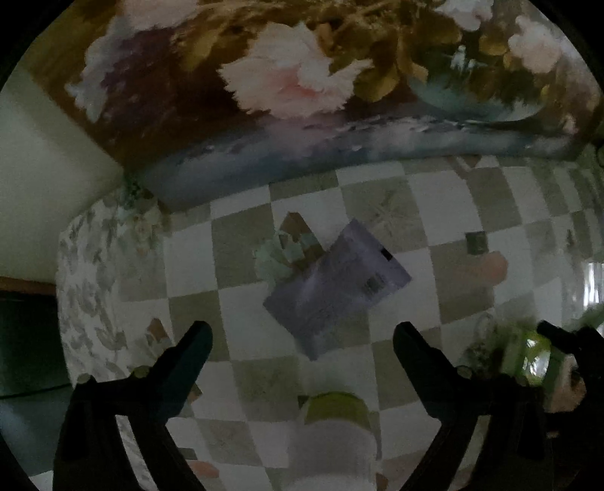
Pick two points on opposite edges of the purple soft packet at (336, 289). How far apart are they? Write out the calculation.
Physical size ≈ 9.7 cm
Opposite edges: (289, 331), (384, 248)
Size in pixels = √((384 − 289)² + (331 − 248)²) = 126 px
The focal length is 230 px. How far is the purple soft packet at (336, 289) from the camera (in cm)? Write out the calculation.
Depth = focal length × physical size / size in pixels = 230 × 9.7 / 126 = 17.7 cm
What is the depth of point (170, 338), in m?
0.202
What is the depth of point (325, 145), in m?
0.168
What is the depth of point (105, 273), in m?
0.235
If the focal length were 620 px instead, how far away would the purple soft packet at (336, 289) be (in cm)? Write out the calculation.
Depth = focal length × physical size / size in pixels = 620 × 9.7 / 126 = 47.7 cm
